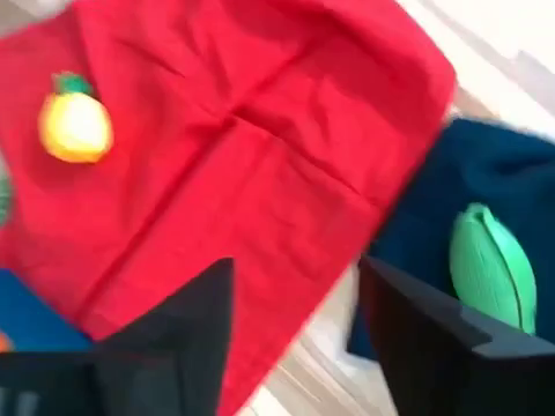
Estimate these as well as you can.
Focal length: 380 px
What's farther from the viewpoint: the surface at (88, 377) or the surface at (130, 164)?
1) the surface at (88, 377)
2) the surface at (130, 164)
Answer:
2) the surface at (130, 164)
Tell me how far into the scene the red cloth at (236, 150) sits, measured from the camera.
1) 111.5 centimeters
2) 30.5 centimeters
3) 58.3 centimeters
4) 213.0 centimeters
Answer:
2) 30.5 centimeters
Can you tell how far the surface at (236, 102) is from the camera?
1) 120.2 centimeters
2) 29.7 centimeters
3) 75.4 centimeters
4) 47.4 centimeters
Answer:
2) 29.7 centimeters
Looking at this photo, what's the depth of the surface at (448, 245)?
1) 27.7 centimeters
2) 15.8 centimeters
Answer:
1) 27.7 centimeters
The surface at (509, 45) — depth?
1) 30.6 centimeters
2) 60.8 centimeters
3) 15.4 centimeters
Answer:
1) 30.6 centimeters
